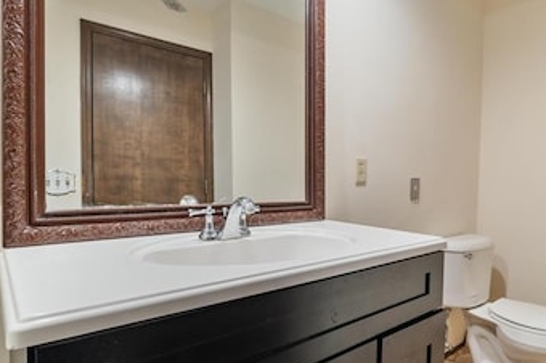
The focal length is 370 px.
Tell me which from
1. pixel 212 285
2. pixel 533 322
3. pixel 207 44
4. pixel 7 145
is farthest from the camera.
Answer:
pixel 533 322

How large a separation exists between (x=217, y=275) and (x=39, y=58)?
25.3 inches

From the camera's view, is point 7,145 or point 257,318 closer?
point 257,318

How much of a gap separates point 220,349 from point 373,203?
105 cm

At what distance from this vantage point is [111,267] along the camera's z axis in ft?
2.37

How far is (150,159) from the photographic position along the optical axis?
1.09 metres

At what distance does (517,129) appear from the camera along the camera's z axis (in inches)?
73.9

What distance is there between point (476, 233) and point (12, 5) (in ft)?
7.33

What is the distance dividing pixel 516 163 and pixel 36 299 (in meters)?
2.19

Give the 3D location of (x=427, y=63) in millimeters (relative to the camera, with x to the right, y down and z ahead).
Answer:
(786, -585, 1706)

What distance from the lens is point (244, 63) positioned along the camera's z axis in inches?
48.7

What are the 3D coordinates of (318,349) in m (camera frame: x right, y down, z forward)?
(0.10, 0.33, 0.71)

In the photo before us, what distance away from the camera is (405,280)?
0.85 meters

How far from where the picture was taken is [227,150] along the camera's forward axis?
1197 mm

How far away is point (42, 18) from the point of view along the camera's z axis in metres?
0.92

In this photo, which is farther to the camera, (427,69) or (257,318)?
(427,69)

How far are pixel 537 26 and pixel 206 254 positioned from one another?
209cm

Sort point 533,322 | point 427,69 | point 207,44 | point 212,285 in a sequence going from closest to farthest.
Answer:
point 212,285 < point 207,44 < point 533,322 < point 427,69

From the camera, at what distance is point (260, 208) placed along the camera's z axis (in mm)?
1222

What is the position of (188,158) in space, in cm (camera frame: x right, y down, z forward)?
(-22, -7, 114)

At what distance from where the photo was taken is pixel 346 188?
141 centimetres

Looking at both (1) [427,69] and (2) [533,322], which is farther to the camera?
(1) [427,69]

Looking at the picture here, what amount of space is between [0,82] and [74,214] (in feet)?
1.00
